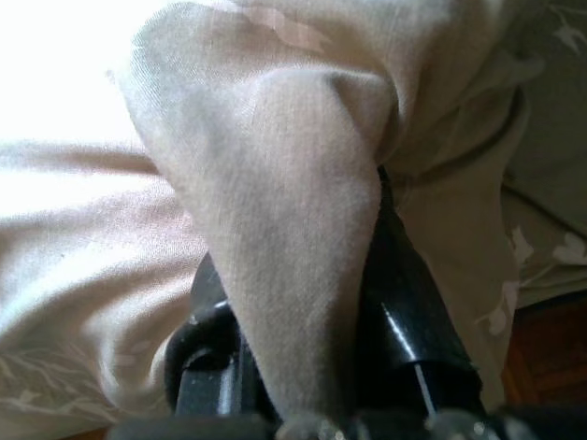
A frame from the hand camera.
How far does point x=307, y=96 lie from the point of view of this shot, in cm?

Roughly 5.8cm

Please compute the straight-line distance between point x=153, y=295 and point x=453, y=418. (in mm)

Roughly 70mm

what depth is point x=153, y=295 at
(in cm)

Roughly 9.2cm

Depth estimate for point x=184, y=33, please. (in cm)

Roughly 7.0cm

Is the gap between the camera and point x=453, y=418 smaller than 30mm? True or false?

False

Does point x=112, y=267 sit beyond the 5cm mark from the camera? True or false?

True

